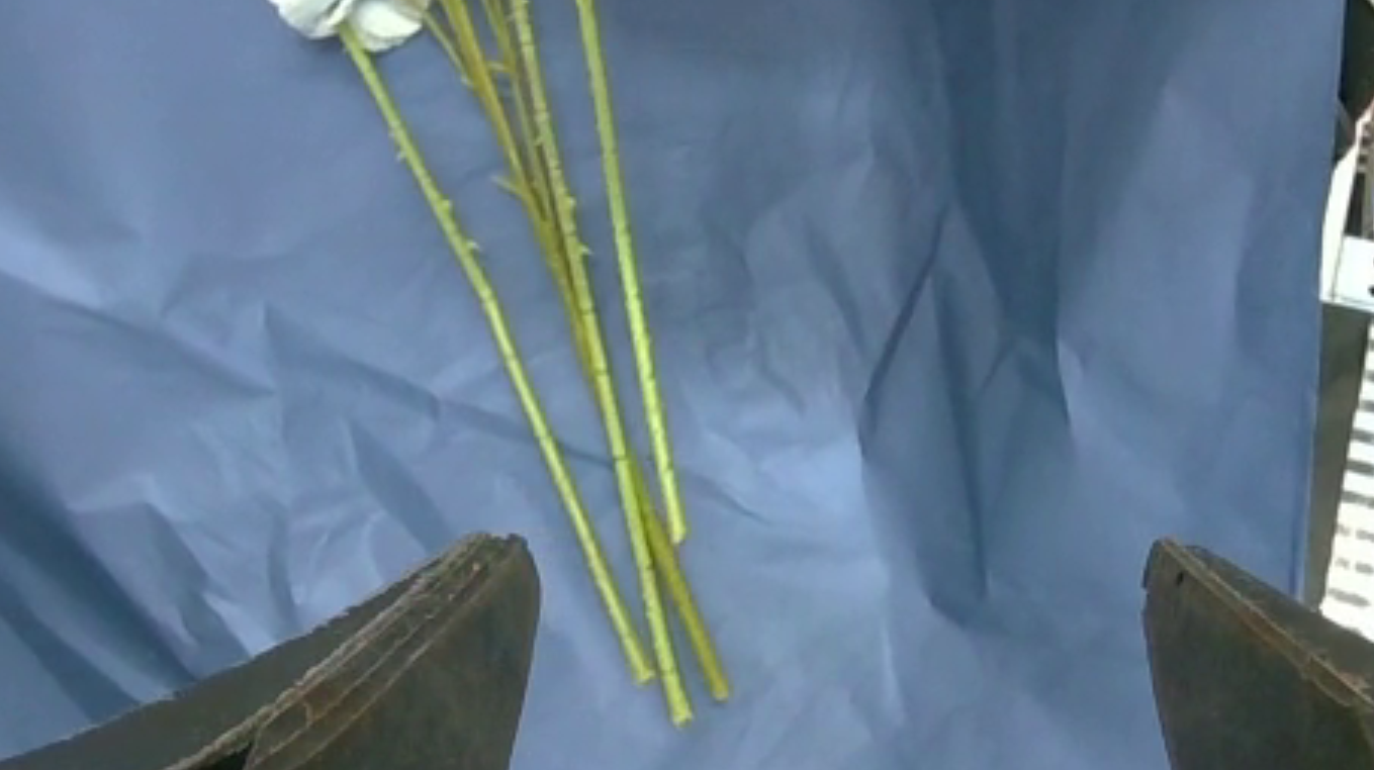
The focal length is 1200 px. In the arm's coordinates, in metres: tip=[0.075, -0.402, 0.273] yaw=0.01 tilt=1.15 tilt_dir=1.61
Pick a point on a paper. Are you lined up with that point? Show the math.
Paper: at (972, 40)
Going straight down, the gripper lands at: (895, 676)
Offset right in the image ≈ 0.028 m
Offset up in the image ≈ 0.197 m
Image right, in the arm's axes = (cos(yaw), sin(yaw)) = (cos(0.01), sin(0.01)) = (1.000, 0.010)
Image up, in the arm's axes = (-sin(yaw), cos(yaw)) = (-0.010, 1.000)
Move = offset right × image right + offset up × image up = 0.028 × (1.000, 0.010) + 0.197 × (-0.010, 1.000) = (0.026, 0.197) m
Target = tip + move = (0.075, -0.402) + (0.026, 0.197) = (0.101, -0.205) m
Length of the move = √(0.026² + 0.197²) = 0.199 m
Lined up (within 0.02 m)? 0.199 ≥ 0.02, so no
